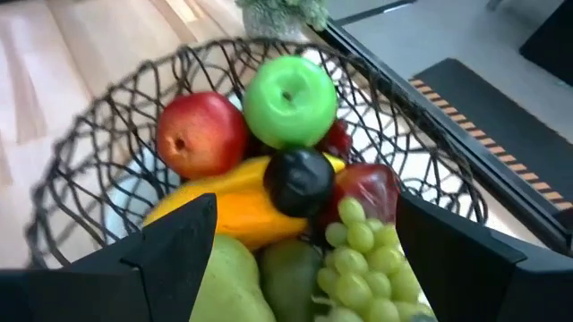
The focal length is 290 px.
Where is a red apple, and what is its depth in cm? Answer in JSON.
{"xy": [201, 134], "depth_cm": 23.0}
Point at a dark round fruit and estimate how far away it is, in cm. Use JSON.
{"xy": [300, 182], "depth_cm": 21.8}
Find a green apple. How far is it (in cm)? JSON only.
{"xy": [289, 98], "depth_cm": 23.8}
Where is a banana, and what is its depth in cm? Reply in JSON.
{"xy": [228, 207], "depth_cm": 24.0}
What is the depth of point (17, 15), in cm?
42.3
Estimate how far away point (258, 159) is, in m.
0.275
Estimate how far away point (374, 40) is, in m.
1.979
